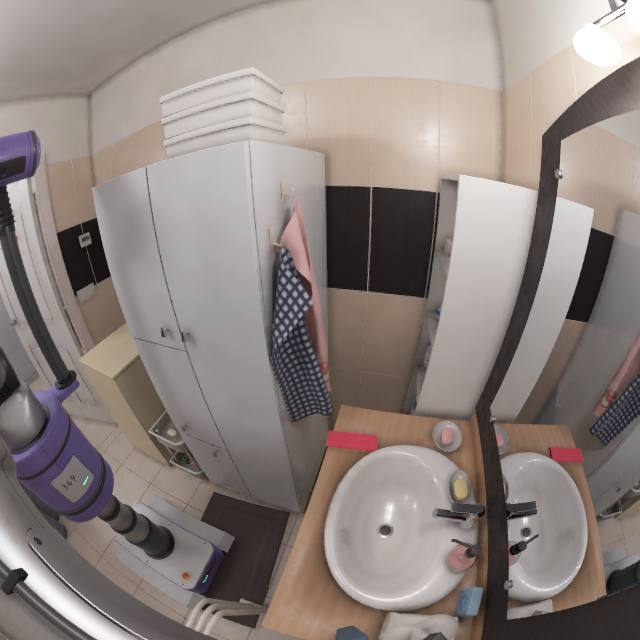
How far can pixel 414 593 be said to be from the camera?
1.342 feet

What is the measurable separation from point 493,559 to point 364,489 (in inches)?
18.51

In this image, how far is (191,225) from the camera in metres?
0.57

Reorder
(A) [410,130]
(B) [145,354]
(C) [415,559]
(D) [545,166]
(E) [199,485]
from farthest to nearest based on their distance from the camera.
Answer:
(E) [199,485] > (B) [145,354] > (A) [410,130] > (C) [415,559] > (D) [545,166]

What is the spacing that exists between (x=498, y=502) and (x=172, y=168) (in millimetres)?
1144

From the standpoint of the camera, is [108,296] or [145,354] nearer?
[145,354]

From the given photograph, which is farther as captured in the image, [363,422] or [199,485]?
[199,485]

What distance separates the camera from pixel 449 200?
2.848ft

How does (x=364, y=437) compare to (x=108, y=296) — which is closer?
(x=364, y=437)

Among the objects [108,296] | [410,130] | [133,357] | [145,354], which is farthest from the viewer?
[108,296]

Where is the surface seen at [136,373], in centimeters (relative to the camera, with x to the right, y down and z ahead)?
(-100.4, 29.3, 126.1)

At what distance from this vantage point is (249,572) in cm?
98.0

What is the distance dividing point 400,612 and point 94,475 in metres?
0.93

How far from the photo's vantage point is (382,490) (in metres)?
0.79

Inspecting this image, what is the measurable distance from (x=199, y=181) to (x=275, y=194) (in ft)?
0.60

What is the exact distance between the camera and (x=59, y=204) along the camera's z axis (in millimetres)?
1050

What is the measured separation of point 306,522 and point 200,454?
82.7cm

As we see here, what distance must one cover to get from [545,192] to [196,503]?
2.13 m

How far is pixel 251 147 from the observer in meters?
0.47

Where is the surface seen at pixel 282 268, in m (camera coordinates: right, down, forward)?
(-0.085, -0.117, 0.615)

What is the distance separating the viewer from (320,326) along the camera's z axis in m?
0.80

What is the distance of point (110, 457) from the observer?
1.50 metres

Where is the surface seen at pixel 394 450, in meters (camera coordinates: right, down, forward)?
(0.245, 0.430, 0.818)
